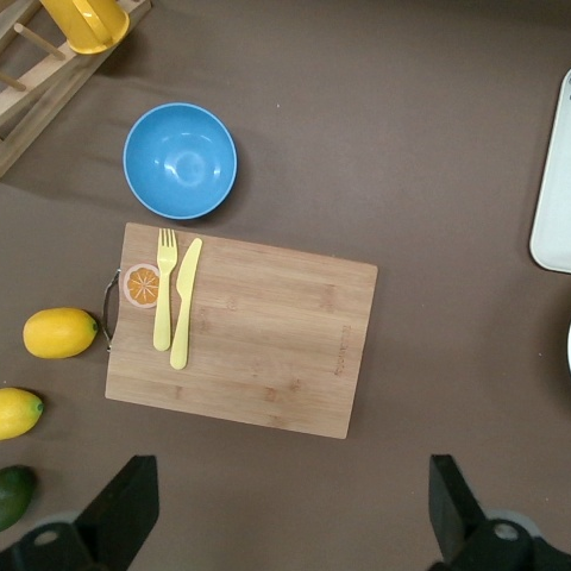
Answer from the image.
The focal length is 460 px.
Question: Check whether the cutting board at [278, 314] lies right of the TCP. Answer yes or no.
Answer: no

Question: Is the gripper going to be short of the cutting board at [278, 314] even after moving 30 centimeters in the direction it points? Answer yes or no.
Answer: yes

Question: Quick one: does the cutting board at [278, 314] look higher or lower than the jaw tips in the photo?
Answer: higher

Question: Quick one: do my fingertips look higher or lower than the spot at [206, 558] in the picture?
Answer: higher

